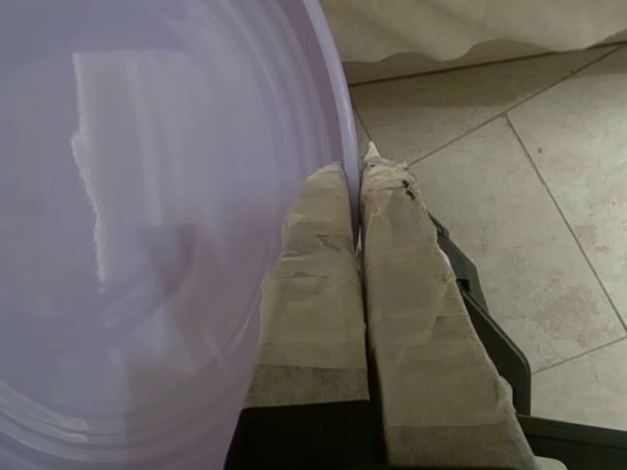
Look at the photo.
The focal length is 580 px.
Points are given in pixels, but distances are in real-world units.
Euclidean pixel (127, 26)–pixel (210, 271) = 76 mm
which farther pixel (468, 181) or pixel (210, 271) = pixel (468, 181)
camera-to-pixel (575, 333) distance = 765 mm
pixel (127, 26) compared to pixel (1, 236), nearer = pixel (127, 26)
